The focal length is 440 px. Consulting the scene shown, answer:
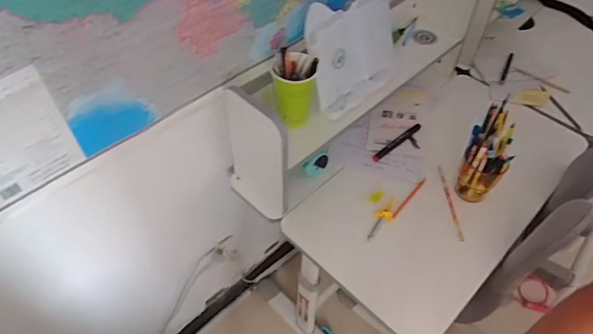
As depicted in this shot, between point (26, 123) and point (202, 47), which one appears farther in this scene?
point (202, 47)

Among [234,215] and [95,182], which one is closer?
[95,182]

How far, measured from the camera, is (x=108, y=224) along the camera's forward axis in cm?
106.1

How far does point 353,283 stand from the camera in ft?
2.616

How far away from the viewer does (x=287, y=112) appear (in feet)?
2.730

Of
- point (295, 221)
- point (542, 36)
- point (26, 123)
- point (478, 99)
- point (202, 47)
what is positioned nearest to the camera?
point (26, 123)

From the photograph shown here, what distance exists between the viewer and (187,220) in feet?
3.723

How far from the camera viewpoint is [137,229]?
1094mm

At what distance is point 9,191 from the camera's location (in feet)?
2.052

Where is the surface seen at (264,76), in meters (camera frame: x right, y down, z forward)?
(-0.059, -0.165, 0.806)

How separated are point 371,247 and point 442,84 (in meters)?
0.512

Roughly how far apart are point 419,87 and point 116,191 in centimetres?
76.6

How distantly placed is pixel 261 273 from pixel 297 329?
0.663 feet

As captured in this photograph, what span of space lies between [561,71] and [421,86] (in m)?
0.474

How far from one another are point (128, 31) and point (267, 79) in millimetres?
271

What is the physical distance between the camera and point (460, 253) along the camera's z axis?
86.1 centimetres

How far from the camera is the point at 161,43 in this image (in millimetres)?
655

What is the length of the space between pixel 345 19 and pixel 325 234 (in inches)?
16.33

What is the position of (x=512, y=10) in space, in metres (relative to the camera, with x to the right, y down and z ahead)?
(0.613, -0.444, 1.247)

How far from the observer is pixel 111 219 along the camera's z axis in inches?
41.52

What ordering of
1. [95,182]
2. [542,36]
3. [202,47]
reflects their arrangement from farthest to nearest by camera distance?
[542,36] → [95,182] → [202,47]

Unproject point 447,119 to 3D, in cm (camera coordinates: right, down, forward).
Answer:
(36.6, -11.6, 107.0)

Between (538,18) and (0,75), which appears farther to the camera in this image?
(538,18)
